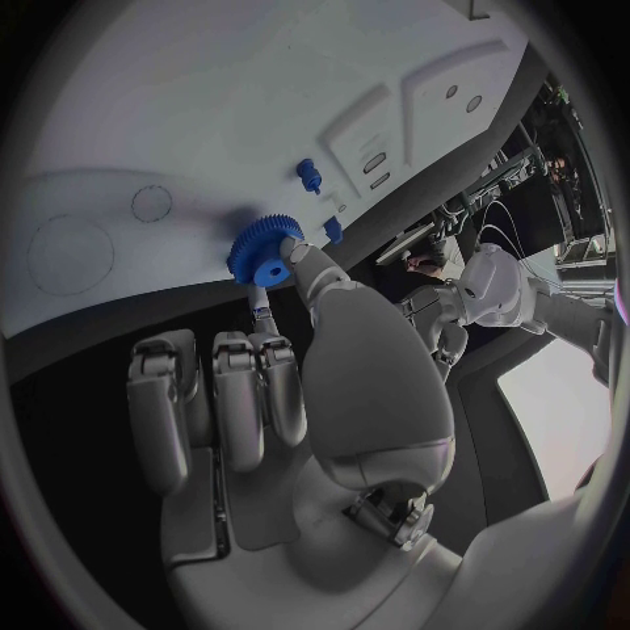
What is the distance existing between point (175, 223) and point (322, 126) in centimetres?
10.5

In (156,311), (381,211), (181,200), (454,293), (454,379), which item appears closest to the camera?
(181,200)

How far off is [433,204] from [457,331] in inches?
15.26

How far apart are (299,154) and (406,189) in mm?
237

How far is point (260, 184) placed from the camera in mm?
105

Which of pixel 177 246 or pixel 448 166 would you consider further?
pixel 448 166

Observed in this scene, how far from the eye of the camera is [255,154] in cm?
8.2

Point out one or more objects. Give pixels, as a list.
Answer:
- blue gear (264,251)

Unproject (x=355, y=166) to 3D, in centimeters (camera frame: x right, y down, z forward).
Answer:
(3.7, -9.9, 12.3)

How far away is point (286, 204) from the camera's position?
0.460 ft

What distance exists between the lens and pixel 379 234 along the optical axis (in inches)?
16.86

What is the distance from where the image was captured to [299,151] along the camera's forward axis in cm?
9.7

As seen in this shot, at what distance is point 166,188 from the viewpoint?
0.211 feet

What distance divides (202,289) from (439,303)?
32.1 centimetres

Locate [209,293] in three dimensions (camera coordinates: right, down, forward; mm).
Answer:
(-135, -23, 213)

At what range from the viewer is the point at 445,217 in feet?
3.35

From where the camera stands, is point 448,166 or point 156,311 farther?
point 448,166

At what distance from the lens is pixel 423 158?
0.15 m
